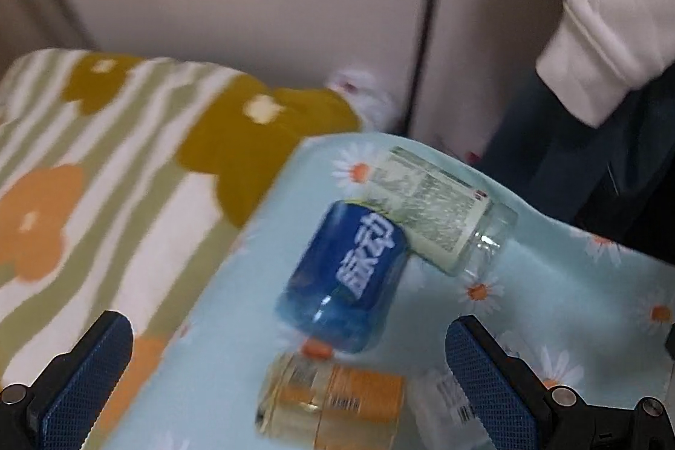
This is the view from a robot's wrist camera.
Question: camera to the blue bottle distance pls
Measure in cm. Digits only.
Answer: 20.9

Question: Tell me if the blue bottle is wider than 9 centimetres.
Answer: No

